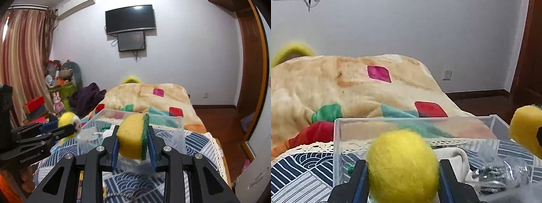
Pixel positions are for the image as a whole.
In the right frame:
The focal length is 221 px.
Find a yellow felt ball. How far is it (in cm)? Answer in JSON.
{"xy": [402, 170], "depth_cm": 10.4}
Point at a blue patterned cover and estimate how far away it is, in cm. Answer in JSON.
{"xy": [297, 183], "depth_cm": 25.5}
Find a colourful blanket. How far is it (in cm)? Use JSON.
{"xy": [332, 87], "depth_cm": 68.3}
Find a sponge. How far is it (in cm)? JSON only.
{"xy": [529, 130], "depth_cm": 15.6}
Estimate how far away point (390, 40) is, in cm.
159.3
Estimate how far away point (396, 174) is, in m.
0.10
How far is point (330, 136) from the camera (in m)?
0.47
